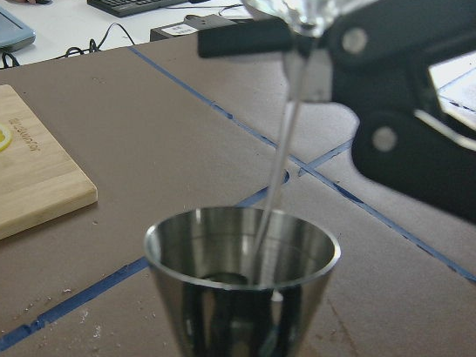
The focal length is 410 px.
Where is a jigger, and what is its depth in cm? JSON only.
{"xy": [223, 315], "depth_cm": 17.1}
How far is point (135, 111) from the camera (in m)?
0.548
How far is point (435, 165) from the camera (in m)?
0.112
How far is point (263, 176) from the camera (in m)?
0.471
